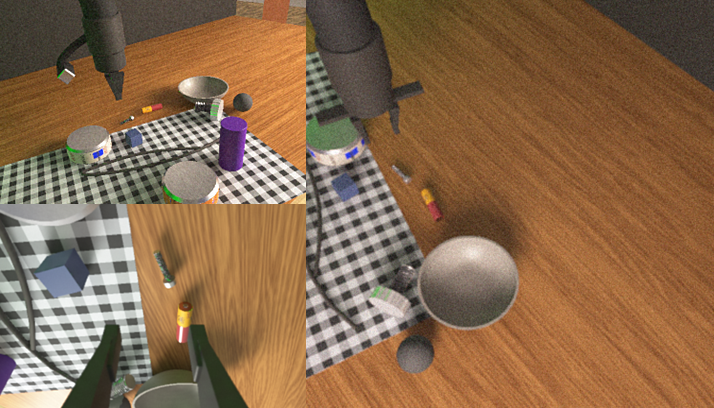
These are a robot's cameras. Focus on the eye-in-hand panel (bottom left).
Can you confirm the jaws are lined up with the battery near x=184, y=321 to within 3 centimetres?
no
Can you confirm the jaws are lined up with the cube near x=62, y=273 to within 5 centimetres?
no
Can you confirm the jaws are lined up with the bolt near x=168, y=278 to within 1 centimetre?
no
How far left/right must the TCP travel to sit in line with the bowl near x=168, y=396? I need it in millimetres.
right by 22
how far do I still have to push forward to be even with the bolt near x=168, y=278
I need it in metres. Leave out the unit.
0.075
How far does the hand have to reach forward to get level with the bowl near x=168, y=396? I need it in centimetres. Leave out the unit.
8.2
